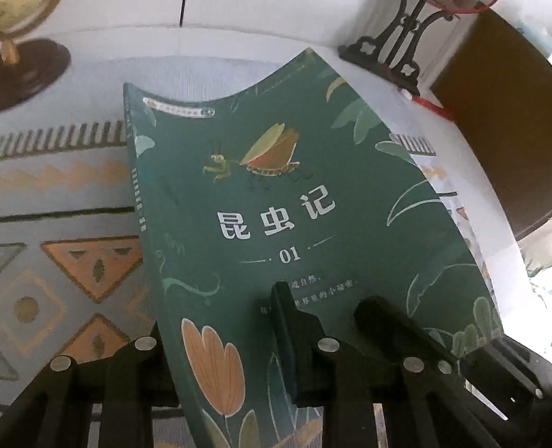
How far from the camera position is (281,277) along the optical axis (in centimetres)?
14.3

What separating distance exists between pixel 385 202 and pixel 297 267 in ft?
0.184

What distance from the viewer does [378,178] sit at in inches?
5.65

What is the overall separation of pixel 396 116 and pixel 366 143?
9.76 inches

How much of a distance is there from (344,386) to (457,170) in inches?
15.42

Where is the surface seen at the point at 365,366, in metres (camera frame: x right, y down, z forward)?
(0.027, 0.041, 0.073)

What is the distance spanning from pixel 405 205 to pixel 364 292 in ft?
0.154

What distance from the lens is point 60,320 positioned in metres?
0.125

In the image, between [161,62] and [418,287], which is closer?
[418,287]

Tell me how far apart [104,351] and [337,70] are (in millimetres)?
413

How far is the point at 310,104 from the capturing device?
0.172 metres

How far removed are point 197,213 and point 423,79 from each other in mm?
600

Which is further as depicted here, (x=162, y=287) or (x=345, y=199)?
(x=345, y=199)

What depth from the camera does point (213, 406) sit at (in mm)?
67

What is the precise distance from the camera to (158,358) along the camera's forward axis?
7.3 cm

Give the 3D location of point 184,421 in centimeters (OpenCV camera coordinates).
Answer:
(-4.7, 11.1, 12.6)

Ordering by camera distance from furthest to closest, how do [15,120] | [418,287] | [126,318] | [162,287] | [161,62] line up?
[161,62], [15,120], [126,318], [418,287], [162,287]

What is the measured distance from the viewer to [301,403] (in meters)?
0.069

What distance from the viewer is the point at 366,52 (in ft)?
1.277

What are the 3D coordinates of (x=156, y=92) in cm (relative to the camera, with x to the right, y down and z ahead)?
(-10.4, -11.9, 22.1)

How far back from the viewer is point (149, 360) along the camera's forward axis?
70mm

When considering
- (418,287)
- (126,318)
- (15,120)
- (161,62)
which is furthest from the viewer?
(161,62)

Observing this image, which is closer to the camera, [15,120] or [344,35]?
[15,120]
